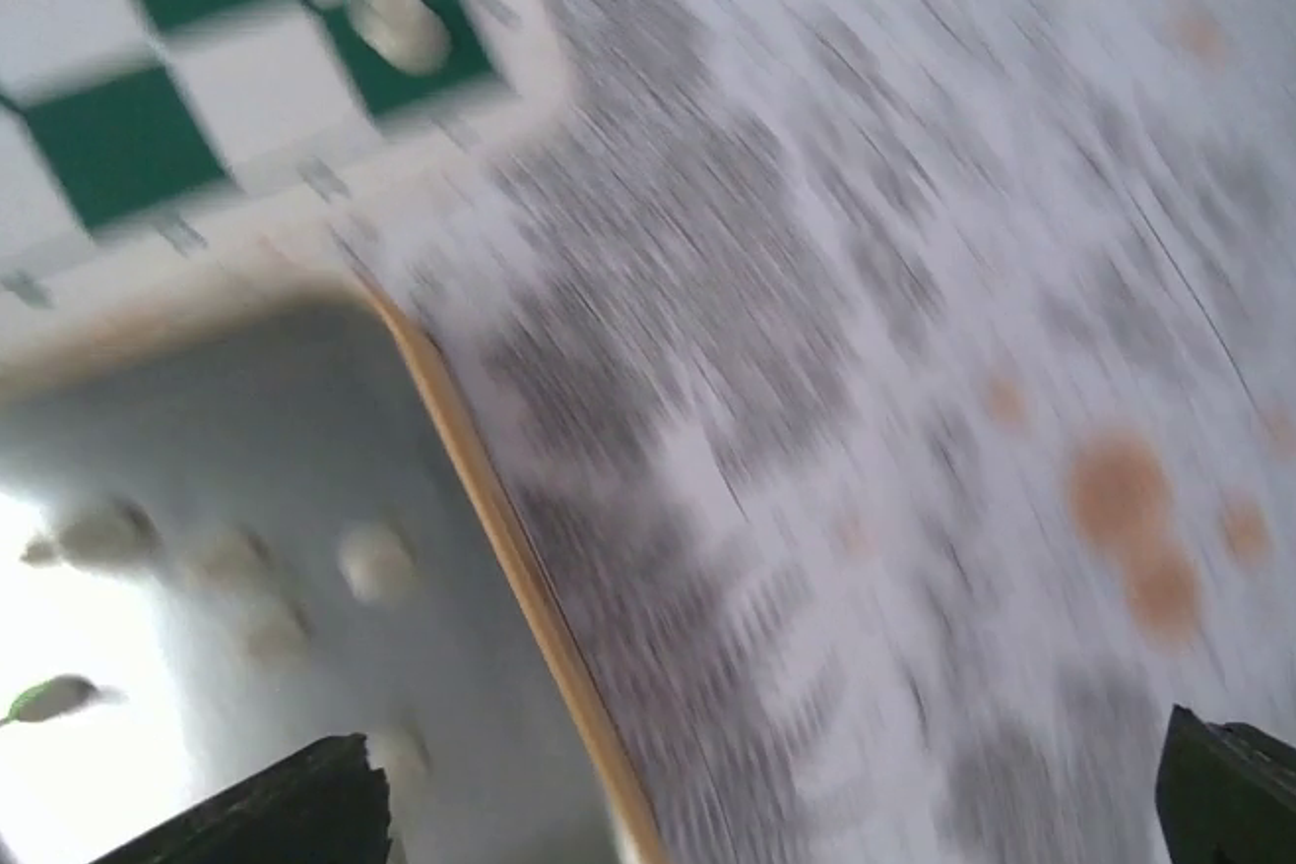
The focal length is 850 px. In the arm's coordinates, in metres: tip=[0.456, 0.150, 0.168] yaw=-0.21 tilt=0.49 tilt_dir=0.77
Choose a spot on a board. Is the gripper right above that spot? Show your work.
Board: pixel (162, 128)
Where the gripper would land: (641, 576)
Error right in the picture ≈ -0.120 m
Error up in the picture ≈ 0.121 m
Picture right, in the arm's axes = (cos(yaw), sin(yaw)) = (cos(-0.21), sin(-0.21)) = (0.978, -0.208)
Picture up, in the arm's axes = (-sin(yaw), cos(yaw)) = (0.208, 0.978)
Move = error right · picture right + error up · picture up = -0.120 · (0.978, -0.208) + 0.121 · (0.208, 0.978) = (-0.092, 0.143) m
New position = tip + move = (0.456, 0.150) + (-0.092, 0.143) = (0.364, 0.293) m
Distance to move = √((-0.092)² + 0.143²) = 0.170 m
Lined up (within 0.02 m)? 0.170 ≥ 0.02, so no
